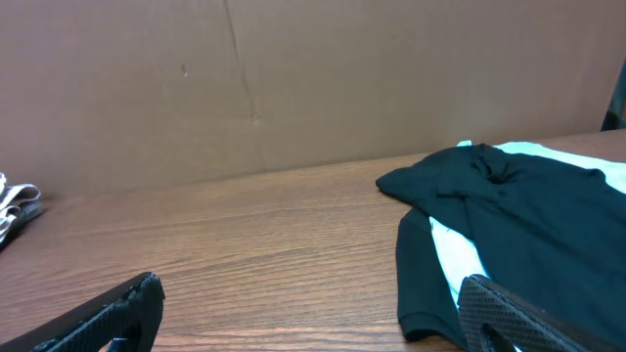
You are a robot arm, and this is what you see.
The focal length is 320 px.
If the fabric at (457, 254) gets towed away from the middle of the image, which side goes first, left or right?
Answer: right
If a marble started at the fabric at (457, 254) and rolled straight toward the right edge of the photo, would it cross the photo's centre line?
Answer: no
